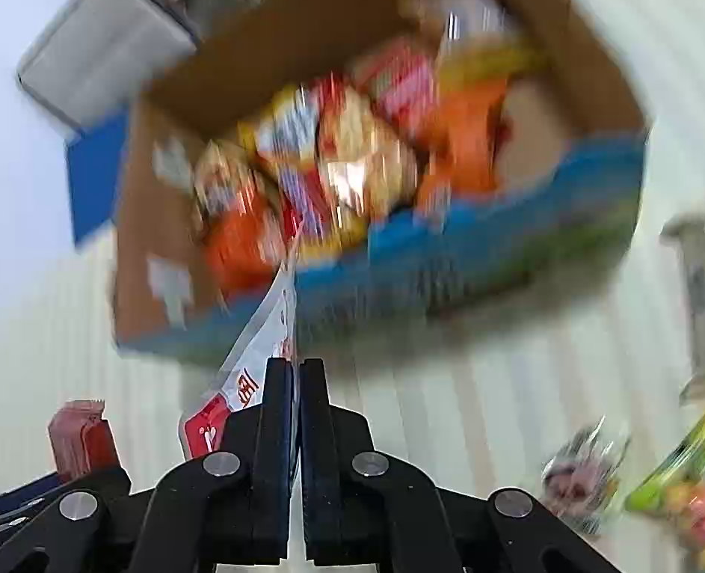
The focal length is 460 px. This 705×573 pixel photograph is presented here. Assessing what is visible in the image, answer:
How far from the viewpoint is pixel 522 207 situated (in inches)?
8.42

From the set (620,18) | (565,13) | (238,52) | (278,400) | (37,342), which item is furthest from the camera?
(37,342)

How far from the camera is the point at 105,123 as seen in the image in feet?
3.022

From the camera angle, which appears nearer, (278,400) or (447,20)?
(278,400)

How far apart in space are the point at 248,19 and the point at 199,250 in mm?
206

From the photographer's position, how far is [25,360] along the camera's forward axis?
0.601 meters

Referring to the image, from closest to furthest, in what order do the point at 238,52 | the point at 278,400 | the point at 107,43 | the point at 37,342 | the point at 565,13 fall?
the point at 278,400 < the point at 565,13 < the point at 238,52 < the point at 37,342 < the point at 107,43

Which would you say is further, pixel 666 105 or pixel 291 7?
pixel 291 7

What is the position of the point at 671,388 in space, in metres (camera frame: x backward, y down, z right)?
(-0.224, 0.064, 0.192)

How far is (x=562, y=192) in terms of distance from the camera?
0.206 m

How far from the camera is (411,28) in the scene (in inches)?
14.67

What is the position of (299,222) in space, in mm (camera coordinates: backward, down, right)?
(-338, -47, -39)

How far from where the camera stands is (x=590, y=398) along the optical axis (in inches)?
9.79

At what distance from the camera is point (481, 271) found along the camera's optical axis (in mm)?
272

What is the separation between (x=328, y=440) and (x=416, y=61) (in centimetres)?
33.8

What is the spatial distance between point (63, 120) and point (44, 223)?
27.9cm

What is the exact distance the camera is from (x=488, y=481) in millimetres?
263

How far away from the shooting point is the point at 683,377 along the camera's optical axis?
222 millimetres

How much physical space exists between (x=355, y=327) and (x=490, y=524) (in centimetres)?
27.1

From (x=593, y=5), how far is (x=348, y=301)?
1.034ft

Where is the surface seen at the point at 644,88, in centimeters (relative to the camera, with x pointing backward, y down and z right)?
(-26.5, -13.5, 21.8)

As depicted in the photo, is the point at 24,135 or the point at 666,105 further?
the point at 24,135

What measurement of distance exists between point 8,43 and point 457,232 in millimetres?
1218
